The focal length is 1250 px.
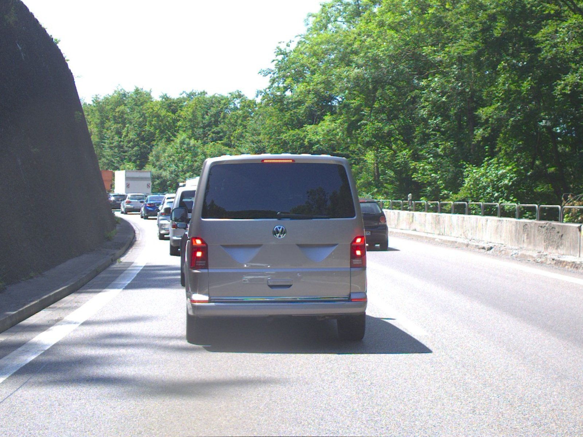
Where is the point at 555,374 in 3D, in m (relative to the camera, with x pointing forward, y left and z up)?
(10.93, -2.30, -1.35)

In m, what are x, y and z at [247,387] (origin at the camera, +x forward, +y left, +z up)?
(9.75, 0.34, -1.31)

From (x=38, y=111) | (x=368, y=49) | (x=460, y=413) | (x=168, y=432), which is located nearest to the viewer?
(x=168, y=432)

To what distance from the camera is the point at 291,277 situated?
39.2ft

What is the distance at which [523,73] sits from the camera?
4261cm

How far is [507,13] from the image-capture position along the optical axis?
1658 inches

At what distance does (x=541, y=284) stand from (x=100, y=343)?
1056cm

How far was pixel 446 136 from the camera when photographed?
57934 mm

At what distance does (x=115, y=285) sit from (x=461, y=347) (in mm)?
9374

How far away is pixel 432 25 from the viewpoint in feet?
207

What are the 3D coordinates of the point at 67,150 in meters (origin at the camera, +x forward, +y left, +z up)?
(31.24, 5.60, 1.70)

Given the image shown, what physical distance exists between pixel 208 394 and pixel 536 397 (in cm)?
253

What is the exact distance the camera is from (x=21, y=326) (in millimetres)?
14497

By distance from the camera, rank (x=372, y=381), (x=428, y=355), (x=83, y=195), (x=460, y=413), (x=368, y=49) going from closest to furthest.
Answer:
(x=460, y=413)
(x=372, y=381)
(x=428, y=355)
(x=83, y=195)
(x=368, y=49)

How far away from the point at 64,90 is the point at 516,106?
19.4 meters

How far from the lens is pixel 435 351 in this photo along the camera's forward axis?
12328 mm

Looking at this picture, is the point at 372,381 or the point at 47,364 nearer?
the point at 372,381

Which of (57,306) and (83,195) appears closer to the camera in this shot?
(57,306)

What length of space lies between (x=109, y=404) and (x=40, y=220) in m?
14.4

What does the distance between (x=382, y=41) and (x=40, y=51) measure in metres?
33.7

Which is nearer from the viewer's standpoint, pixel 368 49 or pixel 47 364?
pixel 47 364

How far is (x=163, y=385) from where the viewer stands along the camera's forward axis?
388 inches

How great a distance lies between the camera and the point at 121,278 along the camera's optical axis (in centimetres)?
2282
